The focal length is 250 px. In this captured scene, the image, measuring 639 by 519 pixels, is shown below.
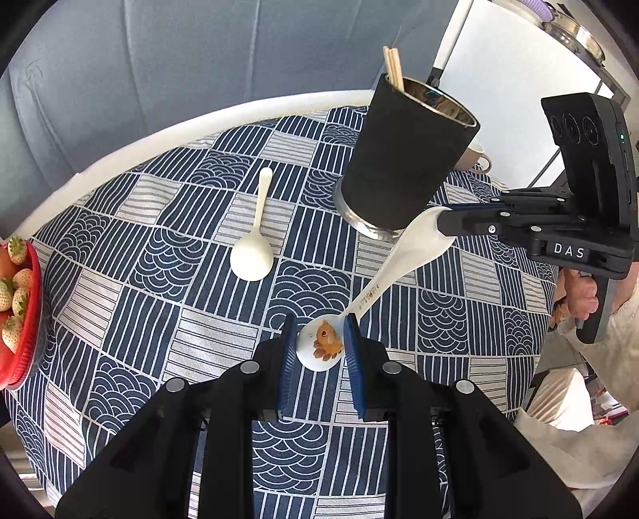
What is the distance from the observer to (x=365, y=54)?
41.1 cm

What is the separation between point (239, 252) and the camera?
222mm

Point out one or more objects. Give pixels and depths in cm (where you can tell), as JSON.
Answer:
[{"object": "ceramic spoon", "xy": [383, 280], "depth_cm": 15.2}, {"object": "plain white spoon", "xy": [254, 244], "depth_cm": 22.8}, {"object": "black utensil holder", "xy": [403, 160], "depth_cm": 19.7}, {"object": "red fruit bowl", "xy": [29, 320]}, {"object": "blue patterned tablecloth", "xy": [160, 248], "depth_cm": 21.9}]

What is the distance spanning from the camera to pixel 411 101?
15.5 centimetres

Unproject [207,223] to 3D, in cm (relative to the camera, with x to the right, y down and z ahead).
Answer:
(-12.1, -3.9, 24.7)

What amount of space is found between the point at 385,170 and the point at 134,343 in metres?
0.28

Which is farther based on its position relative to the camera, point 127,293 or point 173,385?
point 127,293

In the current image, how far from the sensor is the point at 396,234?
0.915ft

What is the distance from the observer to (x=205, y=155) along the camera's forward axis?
30.2 centimetres

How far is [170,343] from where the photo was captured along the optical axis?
17.9 centimetres

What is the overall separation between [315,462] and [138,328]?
0.20 metres

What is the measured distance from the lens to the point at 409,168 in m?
0.20

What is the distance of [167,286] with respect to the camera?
8.01 inches

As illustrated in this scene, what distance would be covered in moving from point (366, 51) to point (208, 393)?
63.3 cm

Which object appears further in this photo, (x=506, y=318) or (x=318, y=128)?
(x=318, y=128)

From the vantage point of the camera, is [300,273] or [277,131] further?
[277,131]

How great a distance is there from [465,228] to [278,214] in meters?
0.19

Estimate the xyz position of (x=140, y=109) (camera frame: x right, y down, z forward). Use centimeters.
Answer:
(-27.6, -23.4, 25.2)
